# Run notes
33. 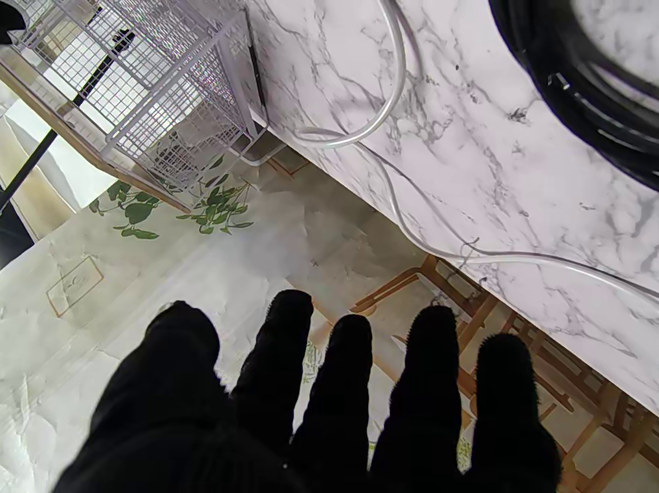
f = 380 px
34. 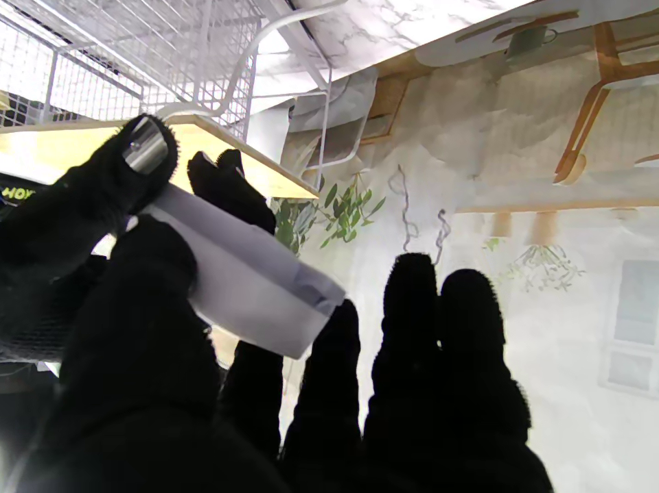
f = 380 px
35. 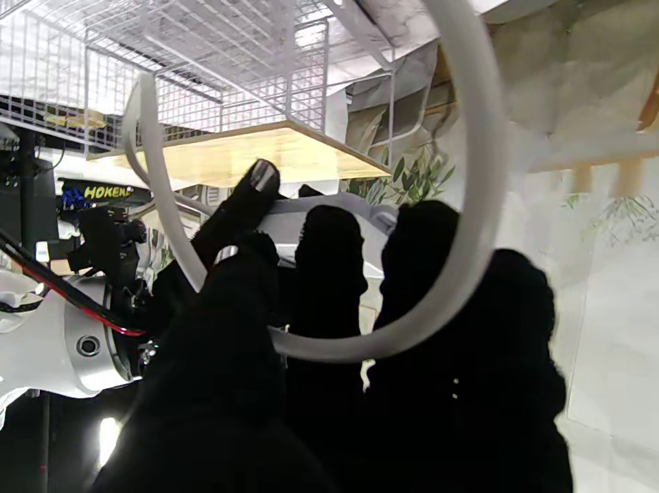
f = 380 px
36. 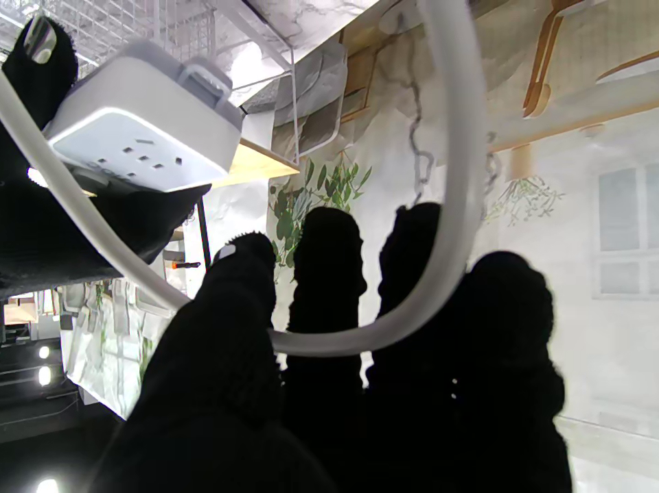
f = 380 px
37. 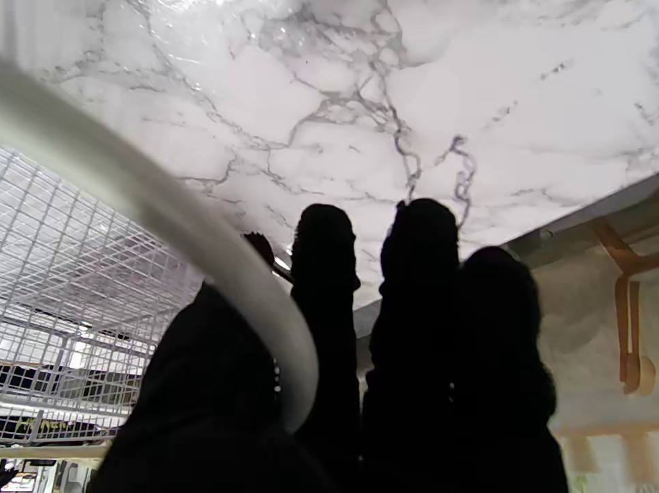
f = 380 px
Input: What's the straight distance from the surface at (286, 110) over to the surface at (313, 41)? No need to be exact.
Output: About 2 in.
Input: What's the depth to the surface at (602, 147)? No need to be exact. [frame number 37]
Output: About 10 in.
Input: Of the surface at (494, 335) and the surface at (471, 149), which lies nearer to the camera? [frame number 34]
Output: The surface at (494, 335).
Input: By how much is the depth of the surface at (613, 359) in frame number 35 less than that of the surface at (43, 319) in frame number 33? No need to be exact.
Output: 12 in.
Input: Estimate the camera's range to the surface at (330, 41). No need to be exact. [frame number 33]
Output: About 11 in.
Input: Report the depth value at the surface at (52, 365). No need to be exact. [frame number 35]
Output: About 9 in.
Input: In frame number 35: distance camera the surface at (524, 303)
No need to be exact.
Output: About 3 in.
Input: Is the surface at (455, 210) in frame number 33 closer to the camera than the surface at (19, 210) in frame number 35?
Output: Yes.
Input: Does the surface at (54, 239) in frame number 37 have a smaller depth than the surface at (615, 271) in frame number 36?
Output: Yes.
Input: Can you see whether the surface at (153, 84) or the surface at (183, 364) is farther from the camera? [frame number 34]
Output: The surface at (153, 84).
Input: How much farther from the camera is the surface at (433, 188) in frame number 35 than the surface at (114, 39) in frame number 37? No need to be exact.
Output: 24 in.
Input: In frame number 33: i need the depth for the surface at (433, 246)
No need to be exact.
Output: About 18 in.
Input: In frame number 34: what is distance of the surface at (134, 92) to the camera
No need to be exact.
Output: About 25 in.
